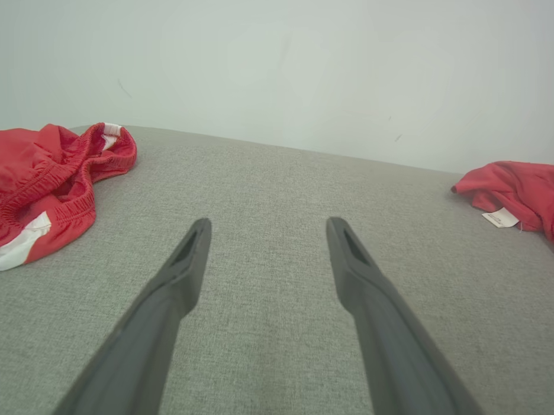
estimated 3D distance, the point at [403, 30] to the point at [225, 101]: 14.4 in
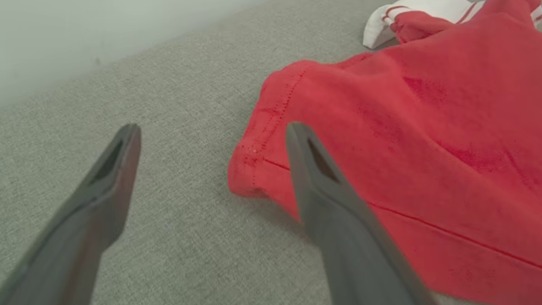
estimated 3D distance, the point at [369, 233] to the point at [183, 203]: 6.2 in
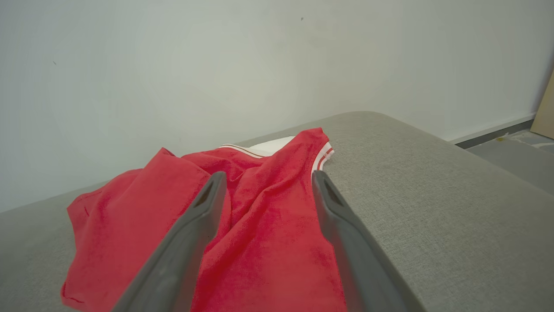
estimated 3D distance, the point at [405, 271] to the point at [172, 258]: 7.2 in
